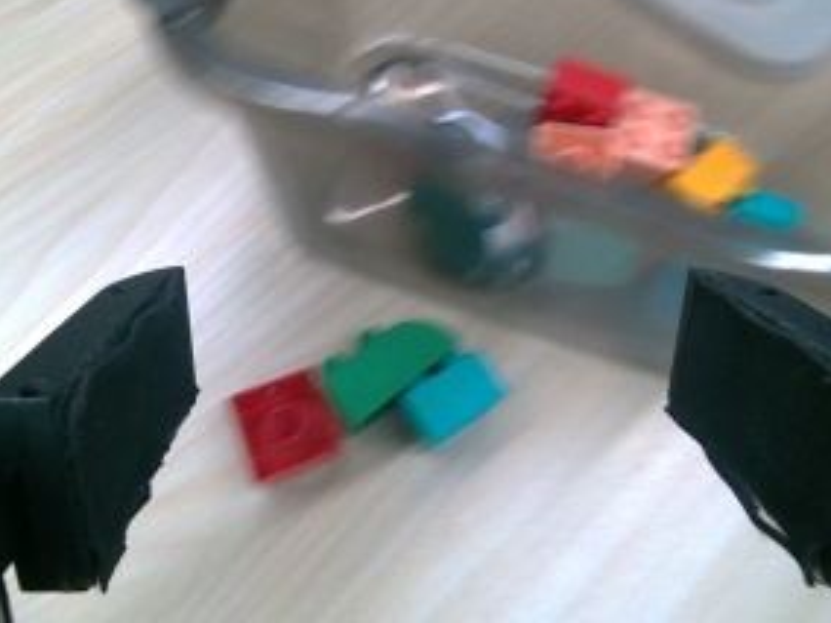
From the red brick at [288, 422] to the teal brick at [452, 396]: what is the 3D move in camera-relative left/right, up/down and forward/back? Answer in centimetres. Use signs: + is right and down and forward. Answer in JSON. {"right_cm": 5.6, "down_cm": -1.0, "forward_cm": -0.6}
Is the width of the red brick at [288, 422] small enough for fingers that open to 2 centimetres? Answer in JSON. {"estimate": false}
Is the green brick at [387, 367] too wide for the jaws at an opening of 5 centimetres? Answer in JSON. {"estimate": false}
